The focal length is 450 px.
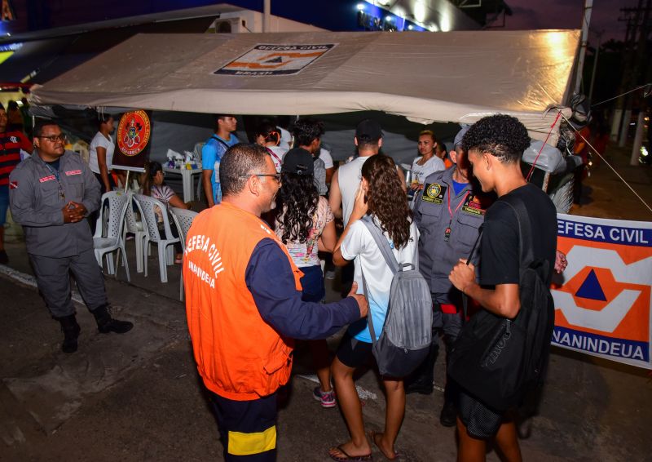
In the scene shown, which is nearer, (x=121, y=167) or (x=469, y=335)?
(x=469, y=335)

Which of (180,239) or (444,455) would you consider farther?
(180,239)

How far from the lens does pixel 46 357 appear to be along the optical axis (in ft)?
13.4

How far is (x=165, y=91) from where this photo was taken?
534cm

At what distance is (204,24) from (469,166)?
1029 cm

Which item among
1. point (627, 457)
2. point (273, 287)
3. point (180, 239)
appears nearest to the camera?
point (273, 287)

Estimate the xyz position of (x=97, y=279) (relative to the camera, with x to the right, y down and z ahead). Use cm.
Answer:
(-220, 47, 429)

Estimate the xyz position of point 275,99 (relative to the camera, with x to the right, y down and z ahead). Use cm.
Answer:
(-52, -135, 461)

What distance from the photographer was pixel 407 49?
17.7ft

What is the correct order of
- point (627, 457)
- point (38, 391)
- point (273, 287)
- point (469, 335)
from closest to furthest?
1. point (273, 287)
2. point (469, 335)
3. point (627, 457)
4. point (38, 391)

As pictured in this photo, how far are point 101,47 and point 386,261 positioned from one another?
1370 cm

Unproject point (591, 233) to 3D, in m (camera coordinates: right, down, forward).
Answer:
(1.99, 0.02, 3.34)

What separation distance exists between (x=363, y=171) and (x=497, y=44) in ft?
11.0

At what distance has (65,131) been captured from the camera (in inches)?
339

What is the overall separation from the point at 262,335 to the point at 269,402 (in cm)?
37

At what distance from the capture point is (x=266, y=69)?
549cm

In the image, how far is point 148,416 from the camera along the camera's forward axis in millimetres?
3352

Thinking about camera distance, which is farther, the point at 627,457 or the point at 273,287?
the point at 627,457

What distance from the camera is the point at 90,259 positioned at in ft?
13.8

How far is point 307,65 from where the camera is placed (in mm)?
5352

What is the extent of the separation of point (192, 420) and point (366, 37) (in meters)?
4.97

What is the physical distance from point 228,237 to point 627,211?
1279 cm

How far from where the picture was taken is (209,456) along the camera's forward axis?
2975 mm
